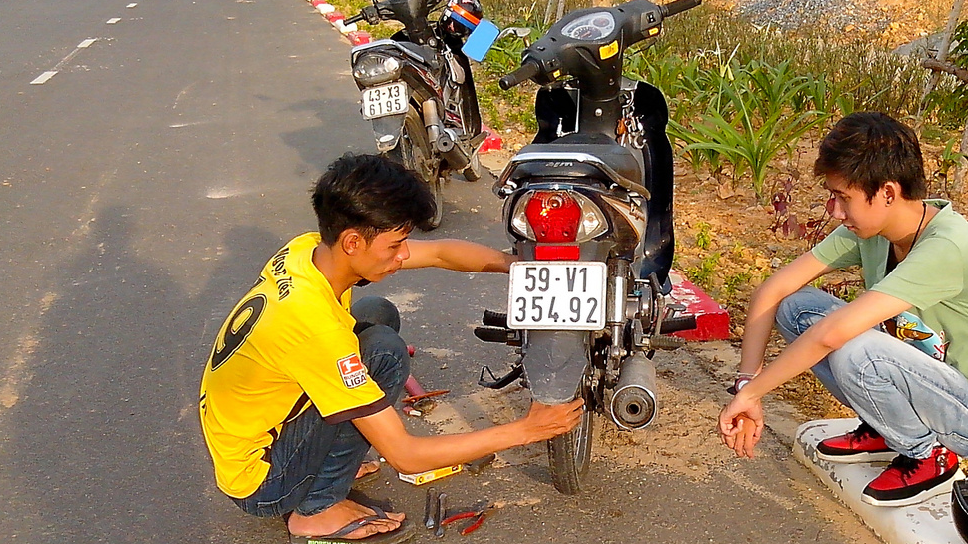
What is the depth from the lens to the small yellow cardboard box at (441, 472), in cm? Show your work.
Opposite edges: (397, 479), (495, 458)
Physical size parallel to the image plane ≈ 34.2 cm
Size in the image = sqrt((495 - 397)^2 + (479 - 458)^2) = 100 px
Focal length ≈ 1050 px
Distance = focal length * physical size / size in the image = 1050 * 34.2 / 100 = 359.1 cm
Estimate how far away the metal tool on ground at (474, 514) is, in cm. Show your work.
Opposite edges: (424, 508), (490, 508)
Physical size parallel to the image plane ≈ 20.9 cm
Size in the image = 490 - 424 = 66 px
Distance = focal length * physical size / size in the image = 1050 * 20.9 / 66 = 332.5 cm
